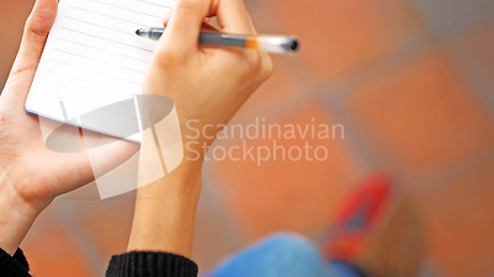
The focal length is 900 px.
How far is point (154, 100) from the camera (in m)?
0.585
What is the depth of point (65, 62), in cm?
65.8
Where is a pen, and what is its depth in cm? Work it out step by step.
Pixel: (235, 40)
Edges: (134, 31), (298, 46)
Size in pixels = sqrt((298 - 134)^2 + (46 - 31)^2) = 165 px
Actual size: about 10.5 cm
Depth = focal length * actual size / size in pixels = 900 * 10.5 / 165 = 57.3 cm
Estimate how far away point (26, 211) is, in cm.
66.0
